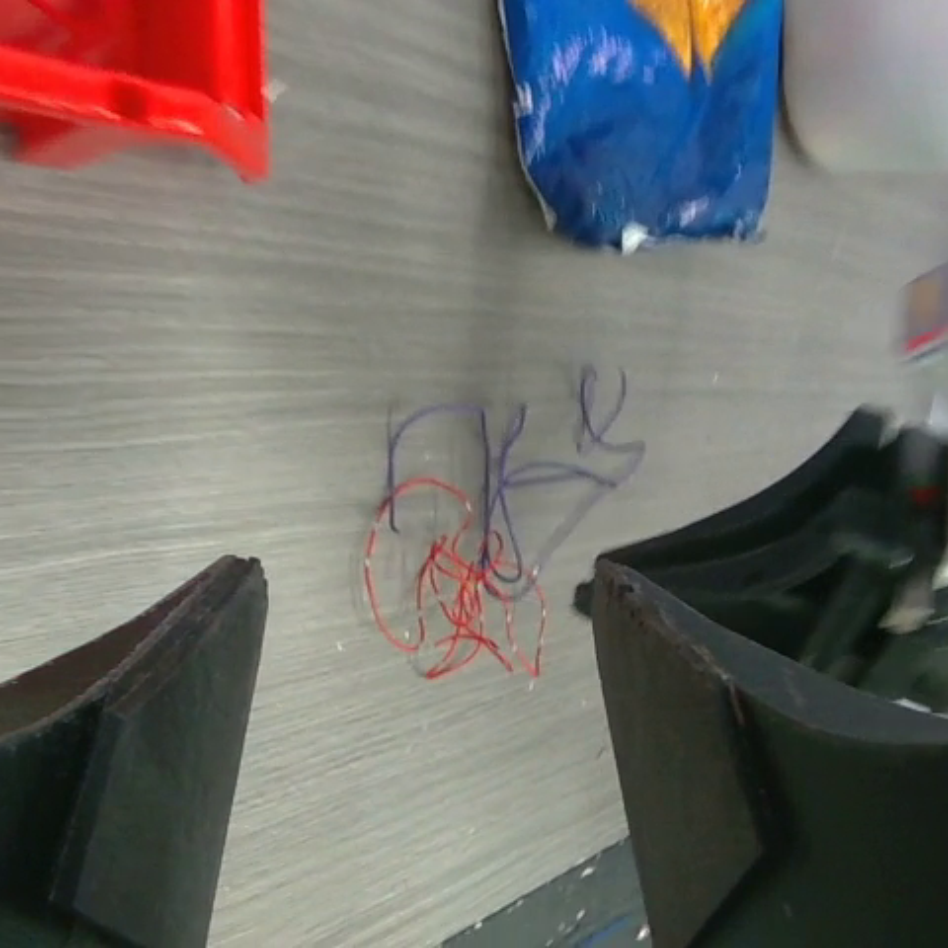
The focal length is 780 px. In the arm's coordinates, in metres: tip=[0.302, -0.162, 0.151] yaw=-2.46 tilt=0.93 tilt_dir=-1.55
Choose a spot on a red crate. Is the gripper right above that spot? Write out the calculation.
Red crate: at (89, 78)
Going straight down, the gripper lands at: (161, 473)
Offset right in the picture: about -0.038 m
Offset up in the picture: about 0.095 m
Picture right, in the arm's axes = (cos(yaw), sin(yaw)) = (cos(-2.46), sin(-2.46)) = (-0.777, -0.630)
Picture up, in the arm's axes = (-sin(yaw), cos(yaw)) = (0.630, -0.777)
Move = offset right * picture right + offset up * picture up = -0.038 * (-0.777, -0.630) + 0.095 * (0.630, -0.777) = (0.089, -0.050) m
Target = tip + move = (0.302, -0.162) + (0.089, -0.050) = (0.391, -0.212) m
Distance to move = sqrt(0.089^2 + (-0.050)^2) = 0.102 m
Lined up (within 0.02 m)? 0.102 >= 0.02, so no
